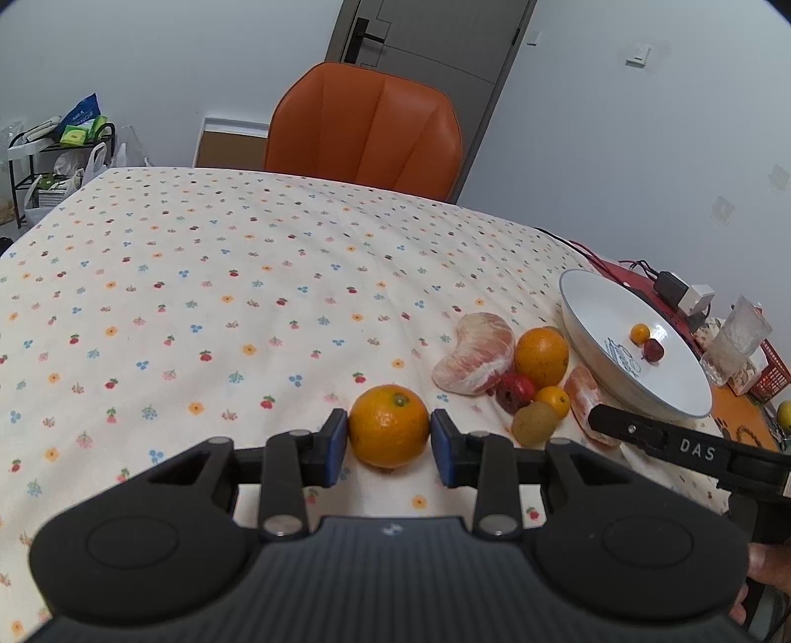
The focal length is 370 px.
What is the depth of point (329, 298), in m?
0.261
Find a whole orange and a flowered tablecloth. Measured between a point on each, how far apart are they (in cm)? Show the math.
Whole orange: pixel (388, 425), depth ≈ 14.5 cm
Flowered tablecloth: pixel (222, 296), depth ≈ 22.8 cm
Offset in the image plane ≈ 12.7 cm
Depth offset = 22.8 - 14.5 = 8.3 cm
Straight-line distance = sqrt(offset in the image plane^2 + depth offset^2) = sqrt(12.7^2 + 8.3^2) = 15.2 cm
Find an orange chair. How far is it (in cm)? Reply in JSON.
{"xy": [366, 123], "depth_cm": 84.8}
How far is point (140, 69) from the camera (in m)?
1.091
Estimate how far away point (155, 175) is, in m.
0.343
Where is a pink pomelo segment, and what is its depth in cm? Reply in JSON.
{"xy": [474, 356], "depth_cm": 23.3}
